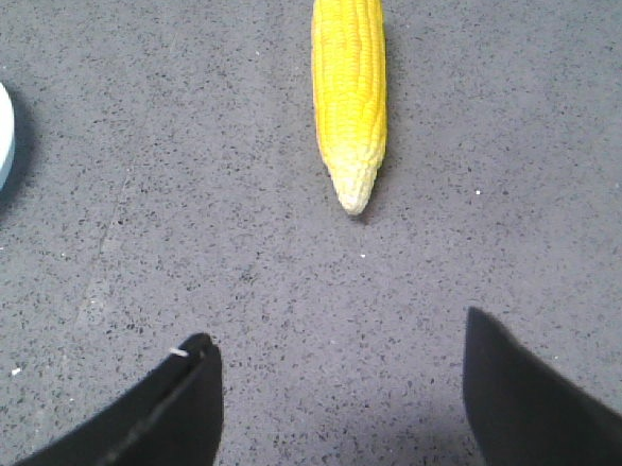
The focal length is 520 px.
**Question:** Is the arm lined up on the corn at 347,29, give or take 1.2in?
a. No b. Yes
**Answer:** a

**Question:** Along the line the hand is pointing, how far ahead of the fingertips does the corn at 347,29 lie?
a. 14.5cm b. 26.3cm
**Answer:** b

